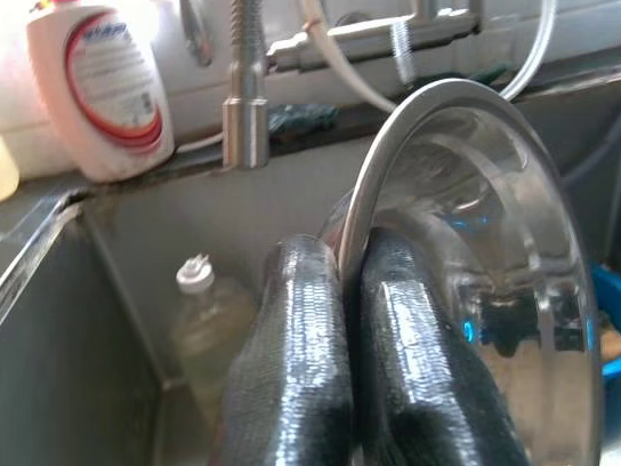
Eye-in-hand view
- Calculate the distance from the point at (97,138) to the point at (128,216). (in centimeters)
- 6.8cm
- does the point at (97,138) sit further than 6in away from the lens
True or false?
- True
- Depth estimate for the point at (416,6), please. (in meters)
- 0.371m
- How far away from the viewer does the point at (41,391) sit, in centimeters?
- 25.4cm
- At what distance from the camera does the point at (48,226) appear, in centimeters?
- 32.7cm
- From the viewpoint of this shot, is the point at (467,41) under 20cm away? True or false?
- False
